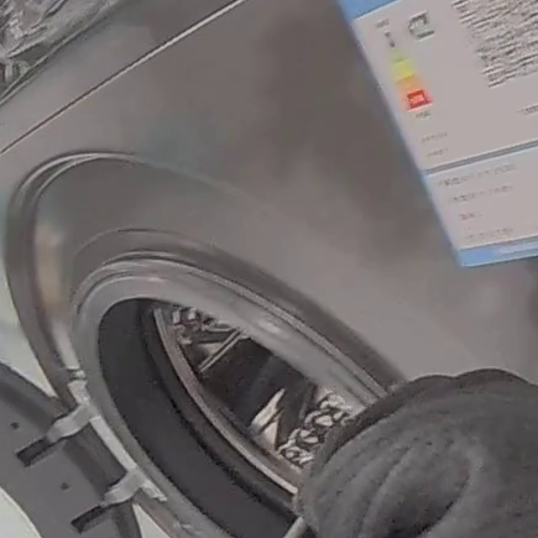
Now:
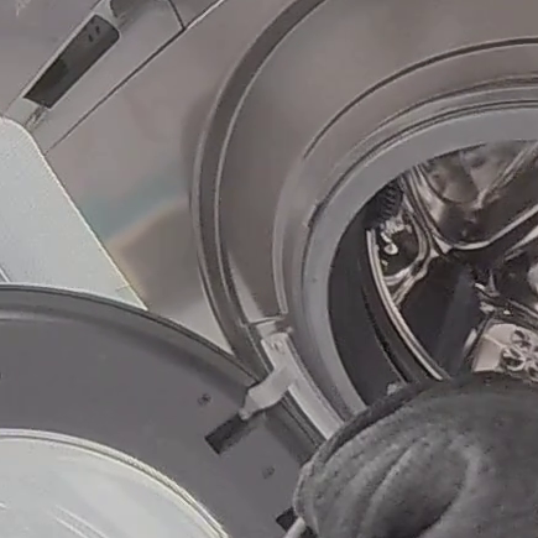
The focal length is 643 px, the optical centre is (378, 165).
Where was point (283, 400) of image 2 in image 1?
[84, 430]
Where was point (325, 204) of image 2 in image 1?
[82, 304]
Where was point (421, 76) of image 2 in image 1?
[122, 238]
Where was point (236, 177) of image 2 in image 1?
[33, 269]
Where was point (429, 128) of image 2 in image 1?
[125, 278]
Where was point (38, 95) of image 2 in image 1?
out of view
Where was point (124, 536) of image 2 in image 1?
out of view
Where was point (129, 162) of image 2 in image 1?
out of view
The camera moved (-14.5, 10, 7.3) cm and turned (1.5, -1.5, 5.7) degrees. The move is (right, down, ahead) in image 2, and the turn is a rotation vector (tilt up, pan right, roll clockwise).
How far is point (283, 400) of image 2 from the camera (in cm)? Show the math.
In image 1: (84, 430)
Lens distortion: too large to triangulate
Depth ≈ 41.1 cm
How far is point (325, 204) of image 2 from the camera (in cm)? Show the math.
In image 1: (82, 304)
Lens distortion: too large to triangulate
Depth ≈ 32.1 cm
